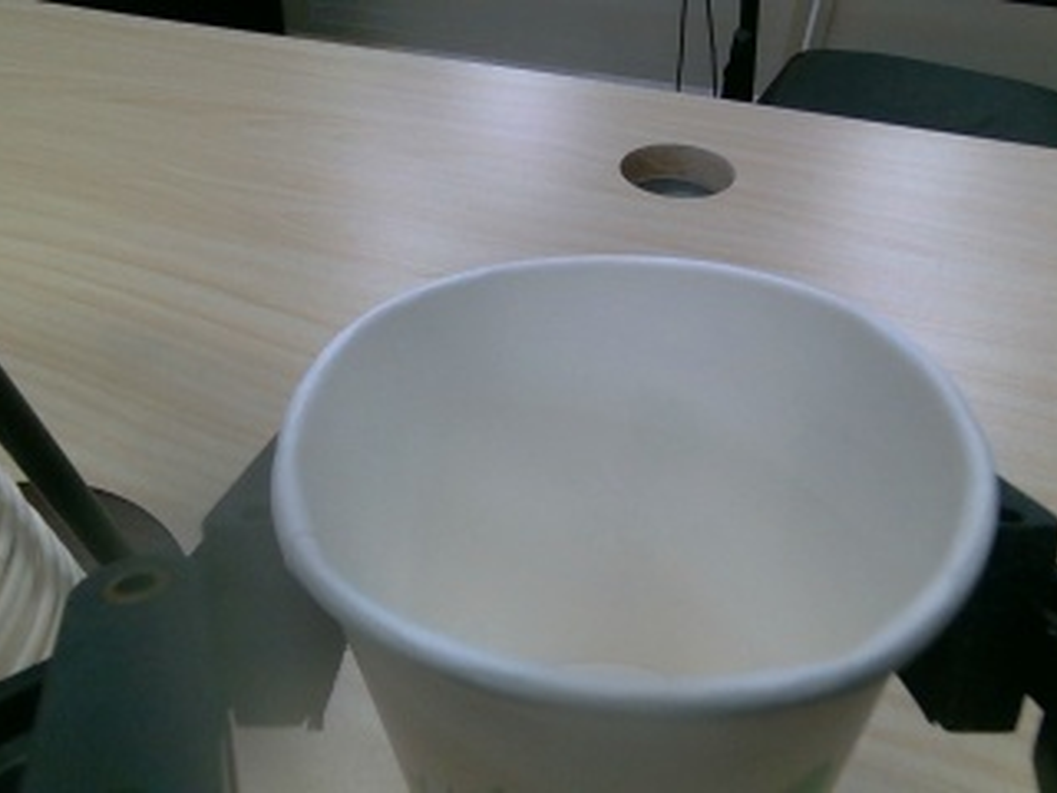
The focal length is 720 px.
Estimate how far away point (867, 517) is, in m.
0.076
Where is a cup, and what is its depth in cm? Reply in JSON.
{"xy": [635, 470], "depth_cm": 9.6}
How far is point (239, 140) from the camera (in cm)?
33.4
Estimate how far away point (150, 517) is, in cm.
16.9
